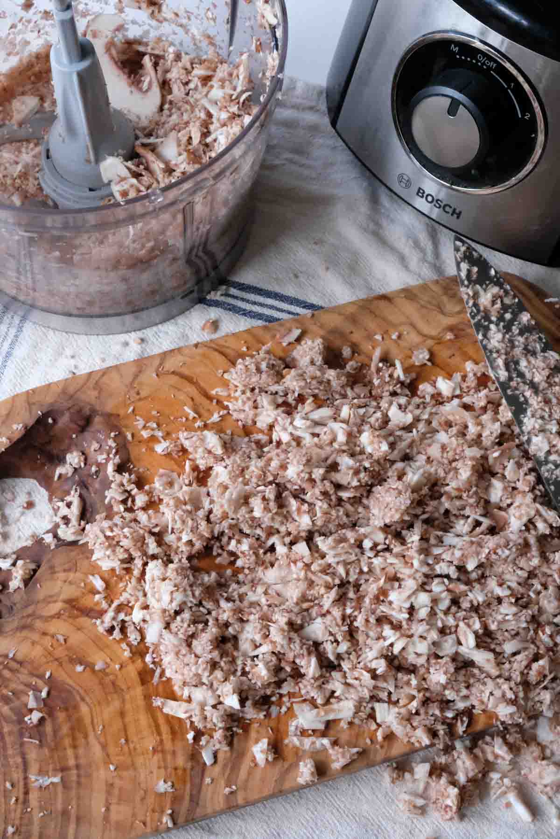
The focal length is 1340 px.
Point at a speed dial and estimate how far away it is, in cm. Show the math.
Pixel: (467, 114)
Opposite edges: (408, 50), (524, 176)
Apparent size = sqrt((524 - 408)**2 + (176 - 50)**2) = 171 px
Real size ~ 7.8 cm
Distance = focal length * real size / apparent size = 1340 * 7.8 / 171 = 61.1 cm
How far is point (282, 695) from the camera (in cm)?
58.2
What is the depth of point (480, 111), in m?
0.600
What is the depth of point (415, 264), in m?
0.703
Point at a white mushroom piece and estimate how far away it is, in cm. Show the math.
Pixel: (119, 77)
Opposite edges: (94, 17), (149, 121)
Apparent size = sqrt((149 - 94)**2 + (121 - 17)**2) = 118 px
Real size ~ 6.0 cm
Distance = focal length * real size / apparent size = 1340 * 6.0 / 118 = 68.1 cm
